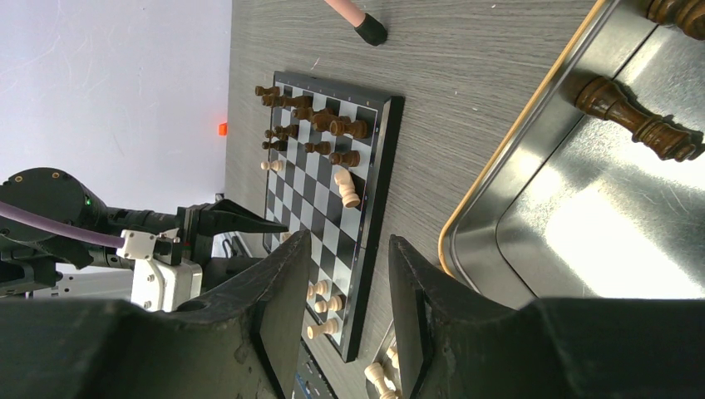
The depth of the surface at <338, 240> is 38 centimeters.
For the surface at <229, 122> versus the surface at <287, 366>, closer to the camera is the surface at <287, 366>.
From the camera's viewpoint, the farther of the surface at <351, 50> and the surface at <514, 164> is the surface at <351, 50>.
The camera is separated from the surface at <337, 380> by 44 centimeters.
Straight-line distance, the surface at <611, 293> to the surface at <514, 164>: 8 centimeters.
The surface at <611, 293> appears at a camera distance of 18 centimeters.
